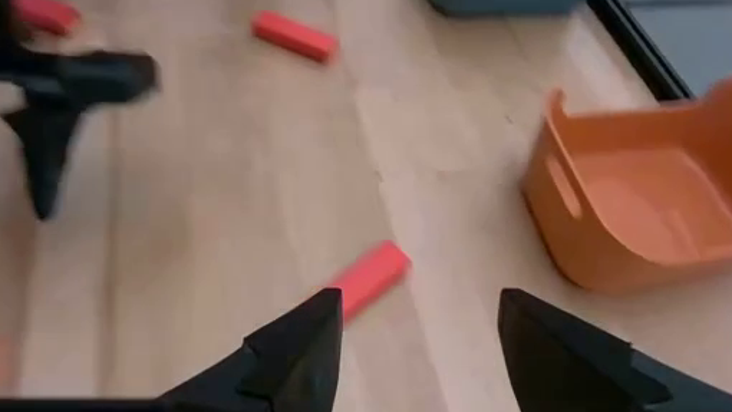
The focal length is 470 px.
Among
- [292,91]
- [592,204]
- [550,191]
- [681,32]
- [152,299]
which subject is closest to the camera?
[592,204]

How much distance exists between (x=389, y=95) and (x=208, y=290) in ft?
0.741

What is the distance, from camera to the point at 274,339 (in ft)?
0.246

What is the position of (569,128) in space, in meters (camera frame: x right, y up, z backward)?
(0.159, 0.061, -0.359)

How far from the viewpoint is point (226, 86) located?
397mm

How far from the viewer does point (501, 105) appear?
1.386ft

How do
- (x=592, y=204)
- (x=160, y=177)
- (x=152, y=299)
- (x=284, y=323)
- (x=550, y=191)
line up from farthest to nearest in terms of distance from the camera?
(x=160, y=177)
(x=550, y=191)
(x=152, y=299)
(x=592, y=204)
(x=284, y=323)

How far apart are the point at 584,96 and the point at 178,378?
1.371 ft

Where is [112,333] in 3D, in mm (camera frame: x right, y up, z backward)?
(-152, -77, -279)

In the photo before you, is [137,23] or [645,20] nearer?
[137,23]

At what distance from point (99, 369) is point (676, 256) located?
40.9 cm

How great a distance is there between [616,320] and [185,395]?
0.333 metres

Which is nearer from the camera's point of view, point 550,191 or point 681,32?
point 550,191

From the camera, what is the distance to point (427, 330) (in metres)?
0.300

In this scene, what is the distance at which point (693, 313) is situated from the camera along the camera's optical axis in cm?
32.6

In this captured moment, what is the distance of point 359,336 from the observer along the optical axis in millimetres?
294

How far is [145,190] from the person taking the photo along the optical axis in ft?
1.098

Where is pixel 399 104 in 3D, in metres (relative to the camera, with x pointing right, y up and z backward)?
(0.030, 0.089, -0.408)

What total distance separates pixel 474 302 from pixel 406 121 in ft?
0.548

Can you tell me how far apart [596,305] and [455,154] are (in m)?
0.158

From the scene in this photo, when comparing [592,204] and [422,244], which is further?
[422,244]

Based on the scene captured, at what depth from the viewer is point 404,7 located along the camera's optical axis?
19.07 inches

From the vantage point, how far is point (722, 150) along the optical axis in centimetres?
38.0
